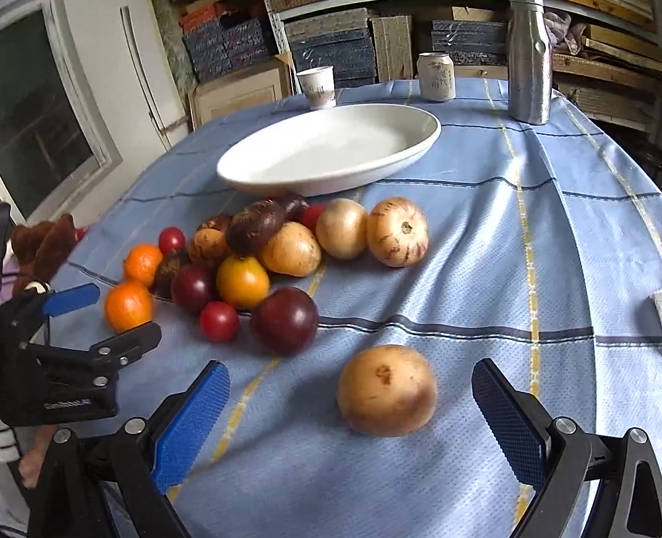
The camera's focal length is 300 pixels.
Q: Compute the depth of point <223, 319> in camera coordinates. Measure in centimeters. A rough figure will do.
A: 19
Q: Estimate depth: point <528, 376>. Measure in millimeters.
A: 127
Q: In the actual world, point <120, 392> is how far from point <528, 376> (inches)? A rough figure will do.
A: 11
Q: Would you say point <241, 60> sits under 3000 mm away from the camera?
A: Yes
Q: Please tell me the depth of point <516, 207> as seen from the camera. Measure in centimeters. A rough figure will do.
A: 22
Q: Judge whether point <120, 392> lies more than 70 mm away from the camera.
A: Yes
